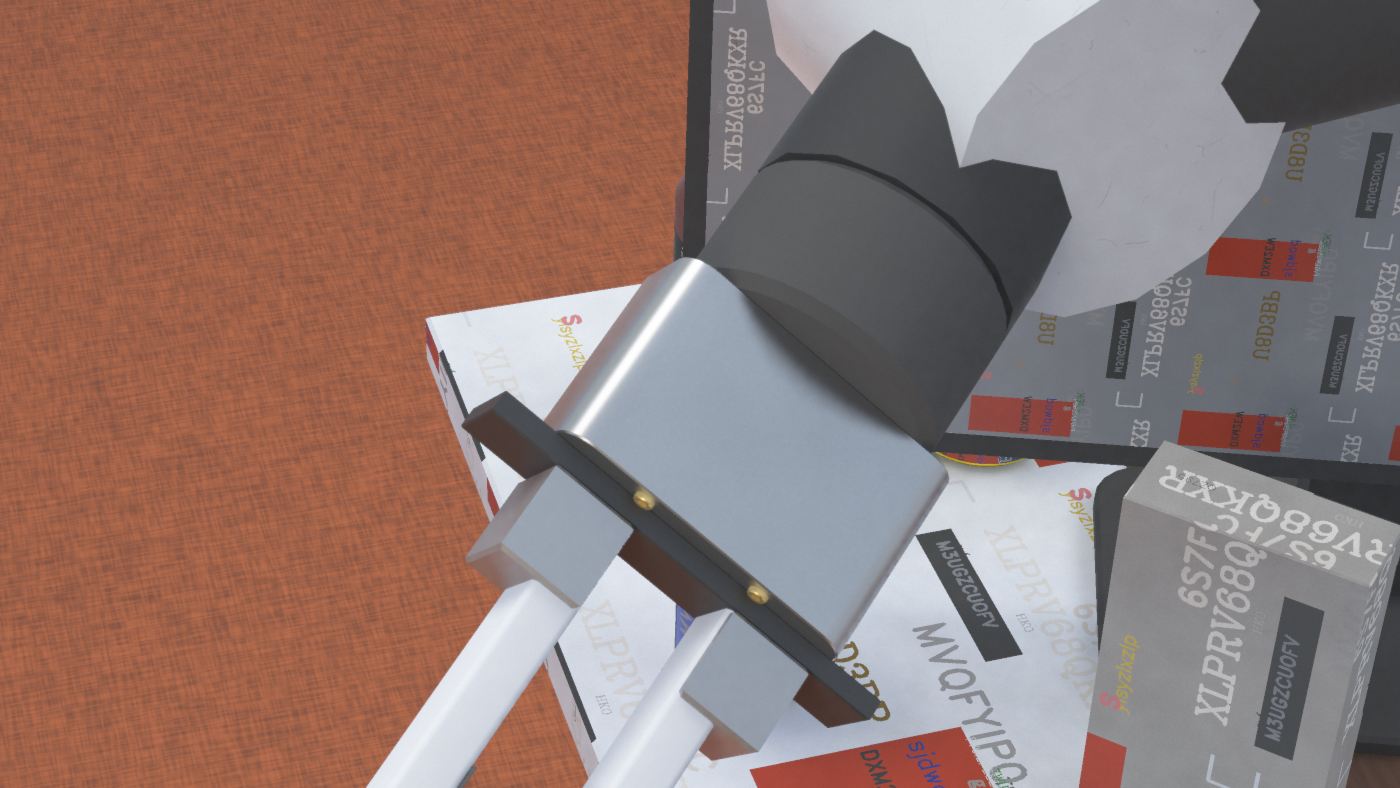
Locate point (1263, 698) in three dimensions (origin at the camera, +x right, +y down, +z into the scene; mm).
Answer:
(208, 113, 1074)

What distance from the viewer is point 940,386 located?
664 millimetres

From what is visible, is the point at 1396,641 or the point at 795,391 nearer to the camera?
the point at 795,391

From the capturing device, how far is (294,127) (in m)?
3.228

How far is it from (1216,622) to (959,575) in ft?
0.744

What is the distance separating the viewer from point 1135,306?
1164mm

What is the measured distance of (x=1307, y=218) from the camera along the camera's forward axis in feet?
3.713

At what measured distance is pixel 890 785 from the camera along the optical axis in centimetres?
117.7

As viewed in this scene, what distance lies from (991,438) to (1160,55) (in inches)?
21.41

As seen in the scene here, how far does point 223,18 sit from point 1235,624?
2521 mm

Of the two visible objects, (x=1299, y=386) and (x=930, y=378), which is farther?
(x=1299, y=386)

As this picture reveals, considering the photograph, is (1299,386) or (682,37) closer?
(1299,386)

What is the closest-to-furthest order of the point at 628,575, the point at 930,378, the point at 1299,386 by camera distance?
the point at 930,378 → the point at 1299,386 → the point at 628,575

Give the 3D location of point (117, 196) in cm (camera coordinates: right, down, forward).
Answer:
(-62.5, -21.2, 311.2)

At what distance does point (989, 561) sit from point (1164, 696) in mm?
199

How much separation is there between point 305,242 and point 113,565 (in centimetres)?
53.1

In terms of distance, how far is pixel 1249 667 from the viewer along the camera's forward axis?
3.507ft

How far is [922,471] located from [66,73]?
2770 mm

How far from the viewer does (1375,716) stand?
3.935 feet

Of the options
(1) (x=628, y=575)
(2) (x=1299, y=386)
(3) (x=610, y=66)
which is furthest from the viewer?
(3) (x=610, y=66)

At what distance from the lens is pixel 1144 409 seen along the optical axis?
1196 mm

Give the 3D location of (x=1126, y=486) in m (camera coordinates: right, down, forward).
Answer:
(0.193, 0.042, 1.313)

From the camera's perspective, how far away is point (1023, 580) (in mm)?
1278
